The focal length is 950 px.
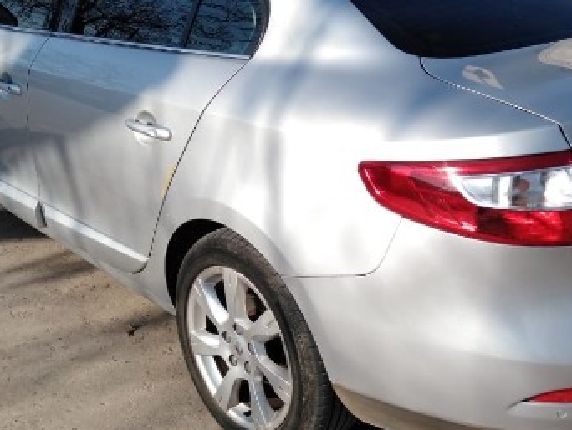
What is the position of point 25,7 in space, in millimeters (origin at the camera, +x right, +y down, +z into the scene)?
(-1047, -834, 3862)

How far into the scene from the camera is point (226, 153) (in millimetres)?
2717

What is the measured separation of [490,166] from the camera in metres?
2.18

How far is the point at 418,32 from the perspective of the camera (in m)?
2.67

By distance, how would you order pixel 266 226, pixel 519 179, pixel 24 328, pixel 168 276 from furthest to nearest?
pixel 24 328, pixel 168 276, pixel 266 226, pixel 519 179

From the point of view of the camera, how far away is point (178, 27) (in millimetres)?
3120

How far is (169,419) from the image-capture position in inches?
125

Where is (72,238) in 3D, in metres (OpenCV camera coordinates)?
(-0.81, 0.09, 3.64)

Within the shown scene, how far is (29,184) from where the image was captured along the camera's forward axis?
388cm

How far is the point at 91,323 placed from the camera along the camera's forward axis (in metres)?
3.84

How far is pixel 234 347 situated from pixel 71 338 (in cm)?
107

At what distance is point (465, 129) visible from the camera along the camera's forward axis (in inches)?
87.7

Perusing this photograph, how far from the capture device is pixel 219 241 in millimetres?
2781

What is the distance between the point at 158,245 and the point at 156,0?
83 centimetres

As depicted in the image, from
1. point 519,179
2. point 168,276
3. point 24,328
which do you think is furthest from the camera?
point 24,328

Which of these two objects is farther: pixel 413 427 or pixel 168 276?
pixel 168 276

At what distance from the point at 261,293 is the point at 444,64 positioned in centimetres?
80

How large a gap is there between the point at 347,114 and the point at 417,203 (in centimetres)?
33

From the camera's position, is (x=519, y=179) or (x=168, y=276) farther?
(x=168, y=276)

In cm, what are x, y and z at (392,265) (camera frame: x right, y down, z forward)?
(25, 12, 229)

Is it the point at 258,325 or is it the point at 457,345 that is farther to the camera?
the point at 258,325

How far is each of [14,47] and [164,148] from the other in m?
1.16

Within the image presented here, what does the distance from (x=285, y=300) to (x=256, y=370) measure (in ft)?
1.19
